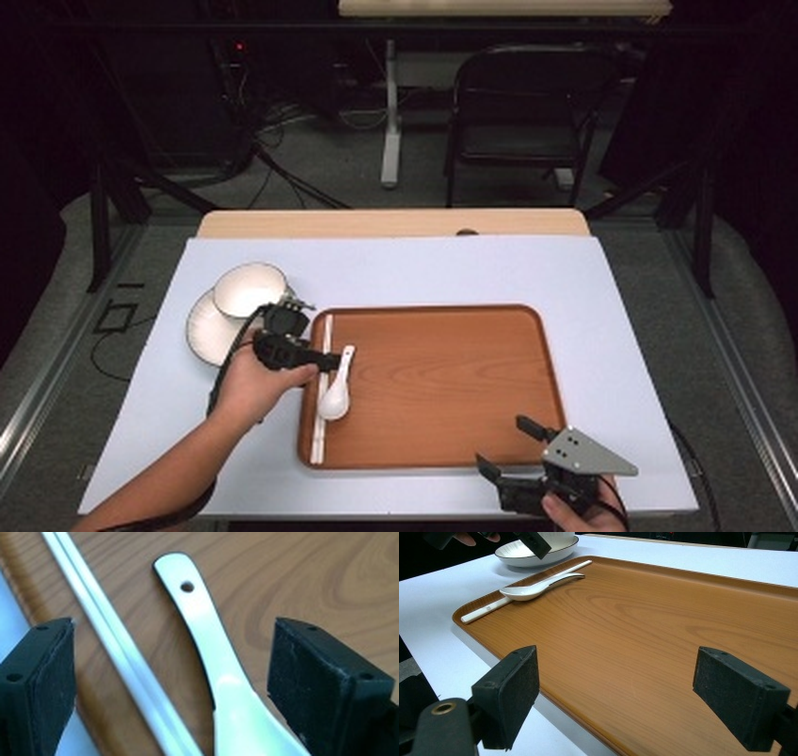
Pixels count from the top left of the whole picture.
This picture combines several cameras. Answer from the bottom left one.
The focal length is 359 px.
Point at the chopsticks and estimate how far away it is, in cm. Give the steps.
Pixel: (106, 620)
Opposite edges: (114, 663), (137, 650)
Size in pixels = sqrt((137 - 114)**2 + (663 - 650)**2) = 26 px
Actual size ~ 1.1 cm
Distance from the camera = focal length * actual size / size in pixels = 359 * 1.1 / 26 = 15.2 cm
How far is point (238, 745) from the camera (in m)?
0.14
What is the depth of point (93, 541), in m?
0.16
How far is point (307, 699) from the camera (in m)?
0.09
